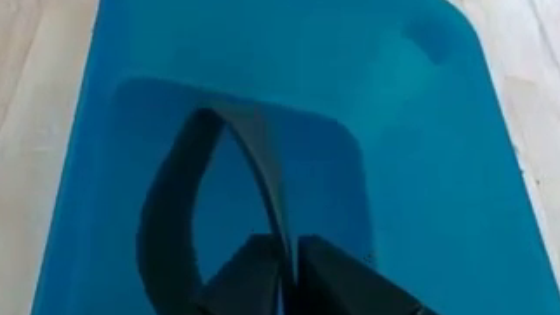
What's the distance from the claw tips to the bin at pixel (461, 192) (m)? Digits only. Answer: 0.101
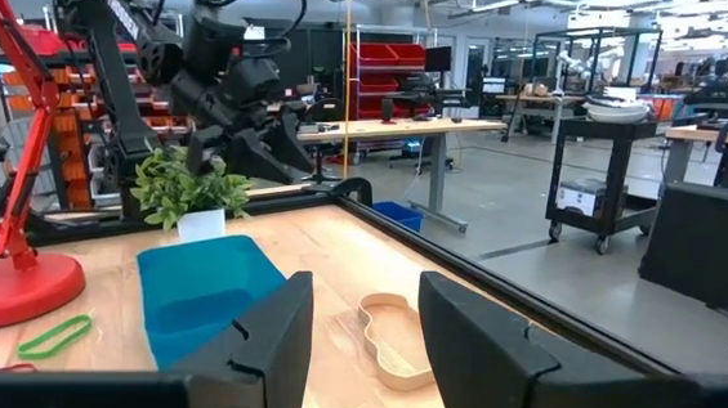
What's the distance from the claw tips to the bin at pixel (205, 291) (m)? Digits only. Answer: 0.421
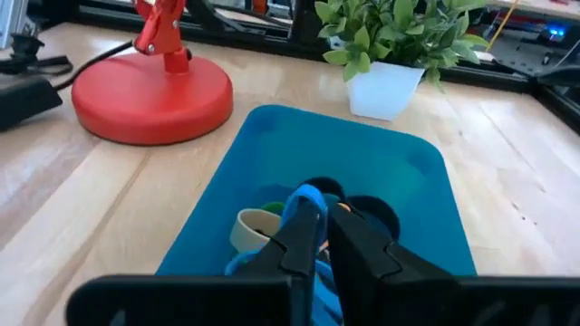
What's the distance from the claw tips to the bin at pixel (273, 136) (m)? Digits only. Answer: 0.116
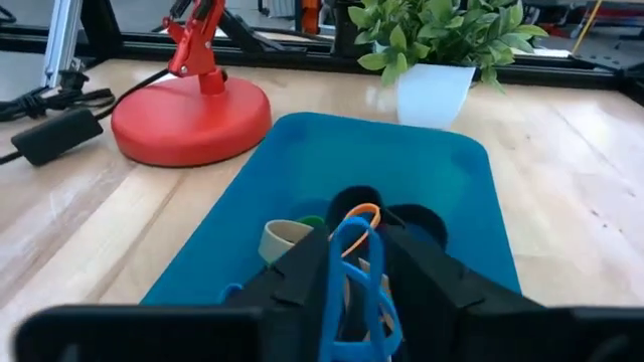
What's the distance from the claw tips to the teal-blue bin at pixel (423, 172) (m)? Digits only. Answer: 0.129
